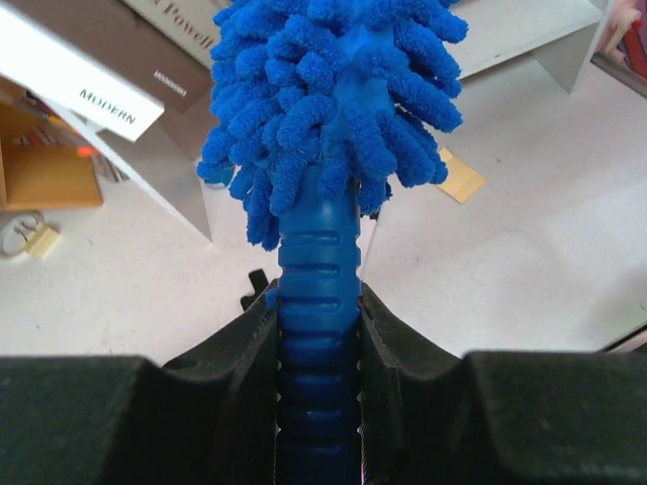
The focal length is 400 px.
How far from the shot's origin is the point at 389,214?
538 millimetres

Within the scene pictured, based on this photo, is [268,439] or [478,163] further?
[478,163]

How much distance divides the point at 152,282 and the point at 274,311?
1.719ft

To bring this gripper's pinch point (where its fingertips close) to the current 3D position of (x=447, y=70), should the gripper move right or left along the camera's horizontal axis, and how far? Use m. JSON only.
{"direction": "right", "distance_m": 0.035}

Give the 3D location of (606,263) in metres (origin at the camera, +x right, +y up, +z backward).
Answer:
(0.320, -0.024, -0.446)

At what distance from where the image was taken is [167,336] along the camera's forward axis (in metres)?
0.533

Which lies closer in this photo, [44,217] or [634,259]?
[634,259]

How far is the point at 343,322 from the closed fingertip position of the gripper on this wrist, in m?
0.043

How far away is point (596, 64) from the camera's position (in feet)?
1.929

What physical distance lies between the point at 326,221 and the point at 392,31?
0.172 feet

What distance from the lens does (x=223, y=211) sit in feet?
1.989

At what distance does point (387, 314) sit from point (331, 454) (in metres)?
0.038

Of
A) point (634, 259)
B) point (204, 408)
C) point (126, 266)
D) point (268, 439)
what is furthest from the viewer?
point (126, 266)

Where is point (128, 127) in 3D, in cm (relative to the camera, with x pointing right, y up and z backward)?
(-16.2, 9.5, -32.8)

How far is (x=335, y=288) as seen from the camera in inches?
4.22

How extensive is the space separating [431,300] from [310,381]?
0.395 m

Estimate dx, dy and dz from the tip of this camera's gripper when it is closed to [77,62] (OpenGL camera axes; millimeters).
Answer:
(-171, 144, -126)

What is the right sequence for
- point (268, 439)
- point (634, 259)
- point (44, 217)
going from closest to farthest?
1. point (268, 439)
2. point (634, 259)
3. point (44, 217)

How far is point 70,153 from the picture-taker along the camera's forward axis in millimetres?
711

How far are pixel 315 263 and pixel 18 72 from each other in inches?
11.28

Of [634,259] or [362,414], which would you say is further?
[634,259]

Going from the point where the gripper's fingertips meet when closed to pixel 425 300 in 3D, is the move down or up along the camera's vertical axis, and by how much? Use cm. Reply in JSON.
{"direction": "down", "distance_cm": 5.2}

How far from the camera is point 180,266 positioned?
1.900ft

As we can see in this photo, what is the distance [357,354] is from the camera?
0.361ft

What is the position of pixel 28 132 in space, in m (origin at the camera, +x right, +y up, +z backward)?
(-0.501, 0.186, -0.667)

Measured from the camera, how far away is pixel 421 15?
0.345 ft

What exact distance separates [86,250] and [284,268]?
25.30 inches
